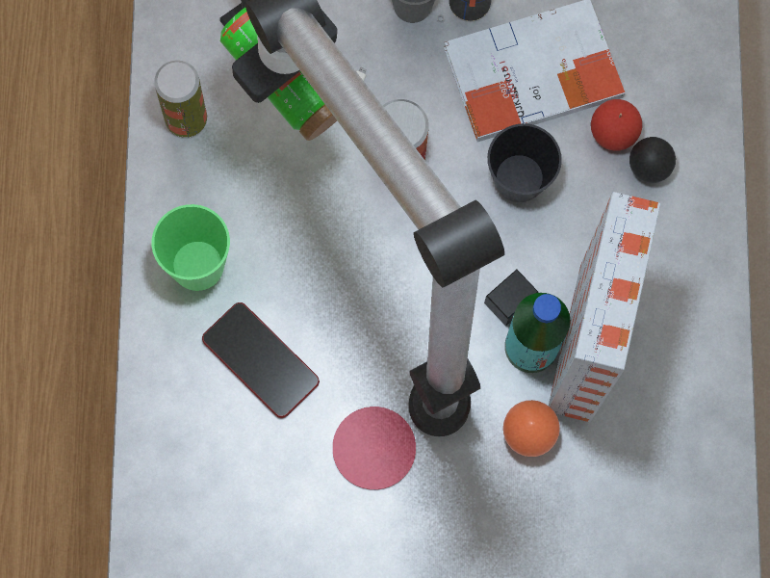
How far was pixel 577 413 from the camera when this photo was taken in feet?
7.46

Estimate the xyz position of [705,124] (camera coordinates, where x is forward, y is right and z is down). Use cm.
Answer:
(240.2, 40.1, -20.5)

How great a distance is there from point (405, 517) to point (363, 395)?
0.15 metres

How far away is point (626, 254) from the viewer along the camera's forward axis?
2045mm

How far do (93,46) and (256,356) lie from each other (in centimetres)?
114.4

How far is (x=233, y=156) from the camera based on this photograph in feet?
7.81

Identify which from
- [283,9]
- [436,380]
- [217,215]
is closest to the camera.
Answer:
[283,9]

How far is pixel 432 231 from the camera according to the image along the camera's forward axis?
1.66m

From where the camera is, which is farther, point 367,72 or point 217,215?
point 367,72

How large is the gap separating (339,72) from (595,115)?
628mm

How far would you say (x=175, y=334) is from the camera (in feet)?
7.62

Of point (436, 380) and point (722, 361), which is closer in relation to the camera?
point (436, 380)

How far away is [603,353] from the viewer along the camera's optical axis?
201.7 centimetres

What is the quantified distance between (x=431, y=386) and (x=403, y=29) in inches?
20.93

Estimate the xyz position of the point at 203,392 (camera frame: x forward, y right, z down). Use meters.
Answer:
(2.307, -0.217, 0.124)

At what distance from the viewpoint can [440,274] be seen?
1.66 m

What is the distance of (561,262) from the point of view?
235.4cm

